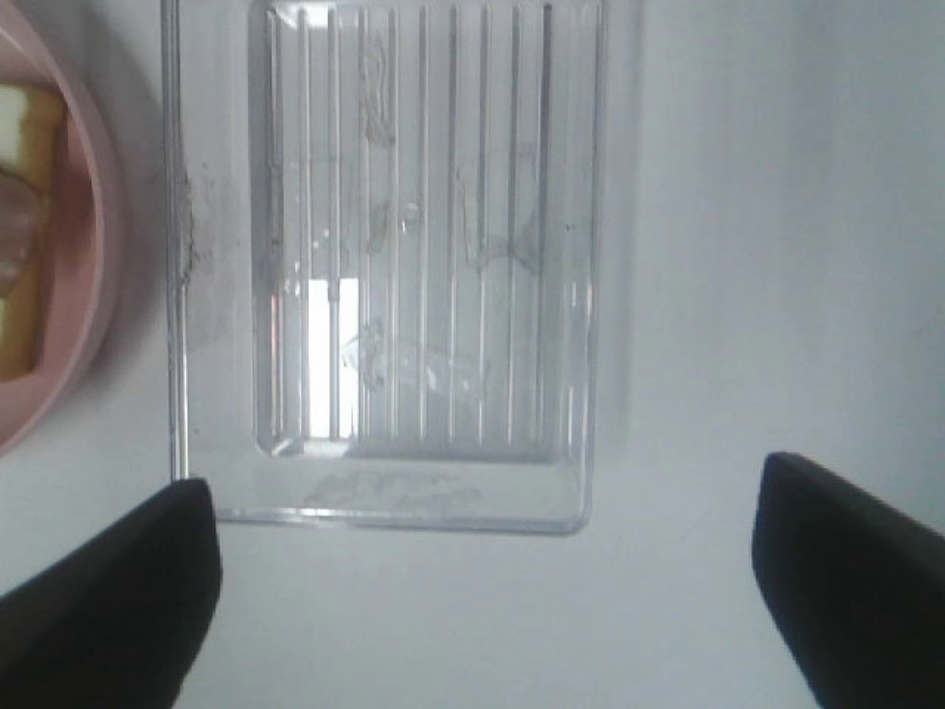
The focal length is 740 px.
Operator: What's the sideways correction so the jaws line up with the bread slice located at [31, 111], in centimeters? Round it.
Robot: Left: 15 cm.
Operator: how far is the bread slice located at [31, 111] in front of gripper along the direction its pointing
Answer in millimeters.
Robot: Approx. 162 mm.
